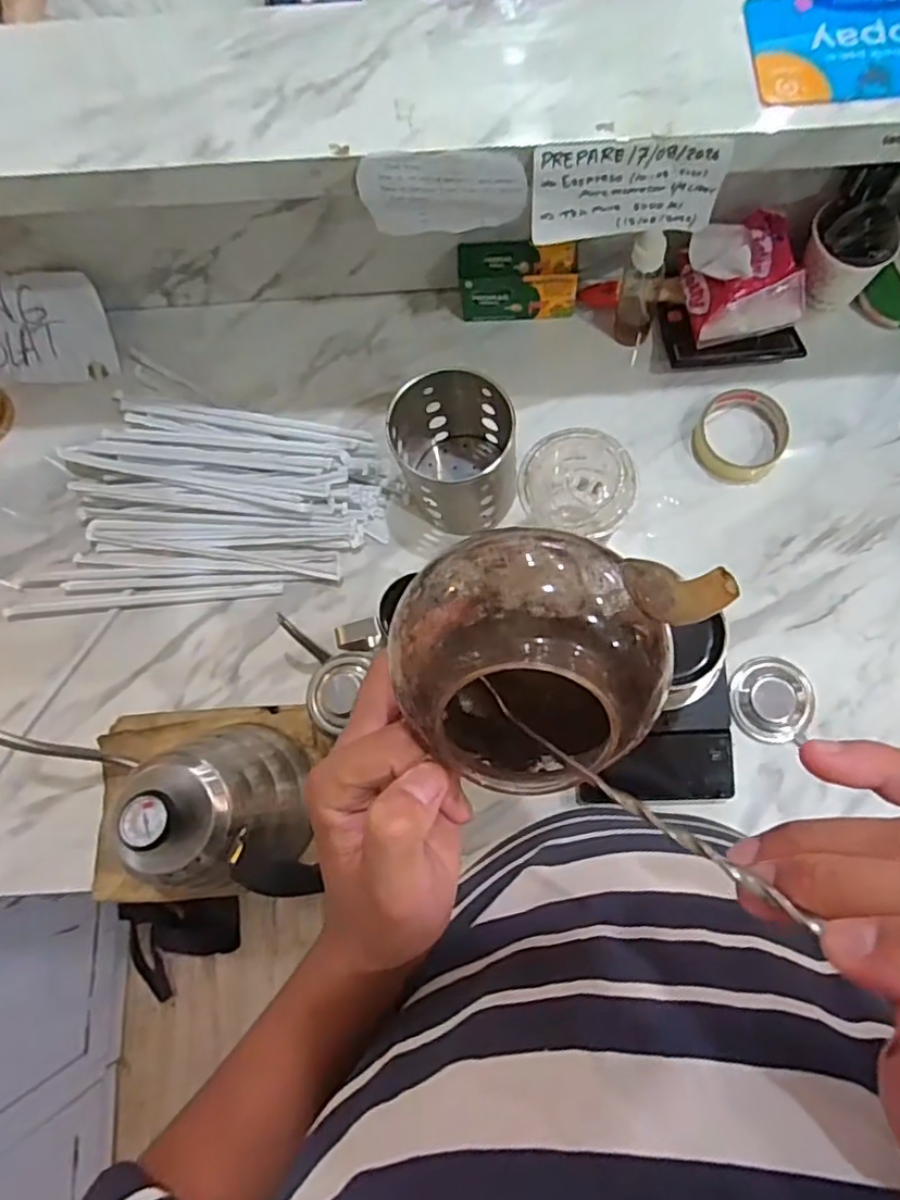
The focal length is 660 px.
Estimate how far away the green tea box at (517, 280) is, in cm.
65.4
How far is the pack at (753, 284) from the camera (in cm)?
61.2
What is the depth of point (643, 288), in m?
0.594
